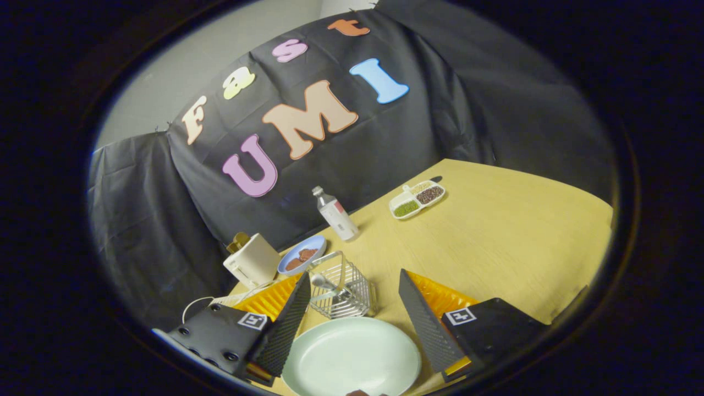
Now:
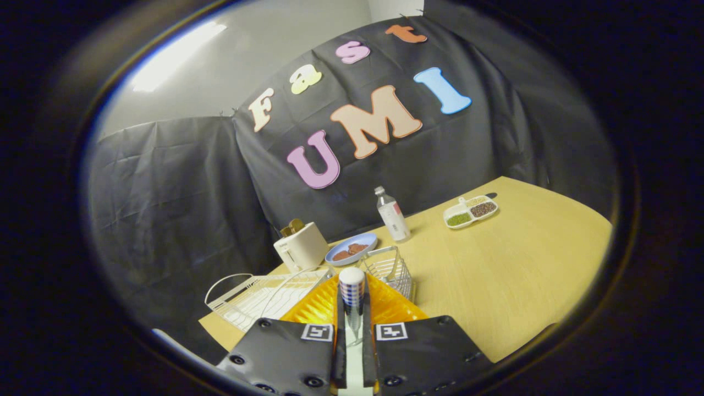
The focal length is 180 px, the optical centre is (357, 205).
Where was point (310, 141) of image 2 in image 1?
[243, 147]
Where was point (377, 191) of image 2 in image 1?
[315, 192]
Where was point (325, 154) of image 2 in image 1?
[261, 159]
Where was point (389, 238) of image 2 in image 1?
[337, 239]
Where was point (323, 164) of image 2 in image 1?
[260, 170]
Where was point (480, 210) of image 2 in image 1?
[427, 196]
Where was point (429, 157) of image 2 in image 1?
[366, 149]
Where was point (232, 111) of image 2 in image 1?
[167, 125]
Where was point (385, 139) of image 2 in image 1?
[320, 136]
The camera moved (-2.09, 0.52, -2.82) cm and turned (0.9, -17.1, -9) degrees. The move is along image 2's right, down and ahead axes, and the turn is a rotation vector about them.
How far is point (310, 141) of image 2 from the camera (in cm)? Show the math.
In image 1: (243, 147)
Lens distortion: too large to triangulate
Estimated depth ~ 92.1 cm
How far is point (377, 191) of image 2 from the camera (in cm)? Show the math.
In image 1: (315, 192)
Lens distortion: small
Without the rotation = (315, 192) rotated by (-0.9, 17.1, 9) degrees = (372, 193)
Parallax in x = 372 - 377 = -5 px, too small to triangulate
Estimated depth ~ 52.9 cm
